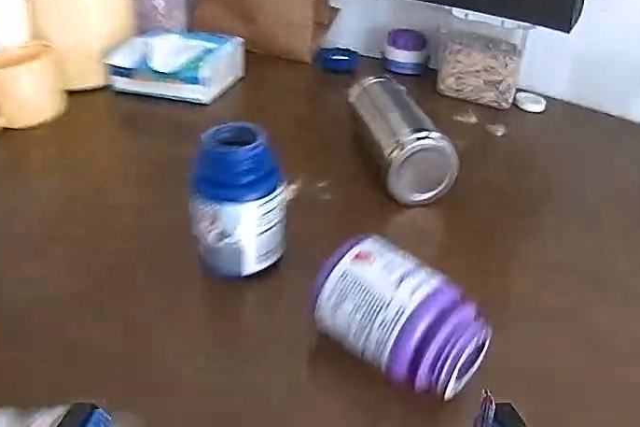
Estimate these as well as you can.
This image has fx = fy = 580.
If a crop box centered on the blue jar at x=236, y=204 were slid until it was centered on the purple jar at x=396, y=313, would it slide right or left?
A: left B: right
B: right
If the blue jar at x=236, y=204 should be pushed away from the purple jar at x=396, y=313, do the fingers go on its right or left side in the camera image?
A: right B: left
A: right
